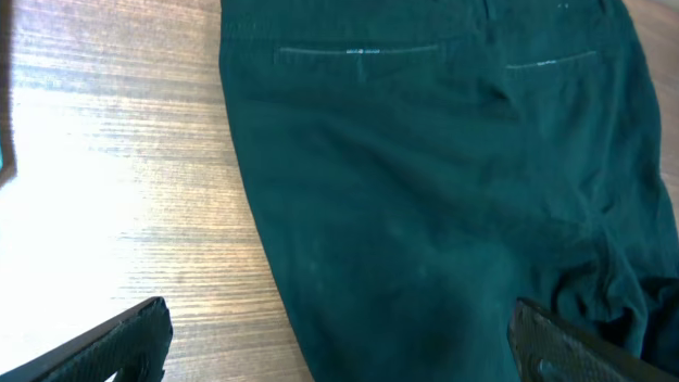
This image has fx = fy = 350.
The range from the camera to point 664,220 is 40.1 centimetres.
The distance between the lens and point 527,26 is 36.5 centimetres.
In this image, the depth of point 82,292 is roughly 19.8 centimetres.
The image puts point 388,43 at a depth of 29.4 centimetres.
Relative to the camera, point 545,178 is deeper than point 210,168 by 8.7 centimetres.
